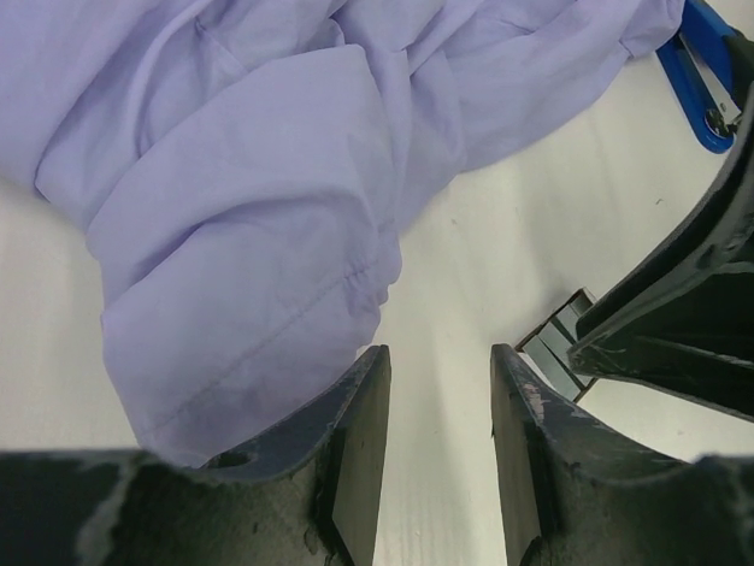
Operator: What's the horizontal offset of the purple cloth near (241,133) from the tool tip in this view?
Robot: Approximately 61 mm left.
Operator: How deep is the purple cloth relative to the fingertips, in the gripper's pointing direction?
Robot: About 60 mm.
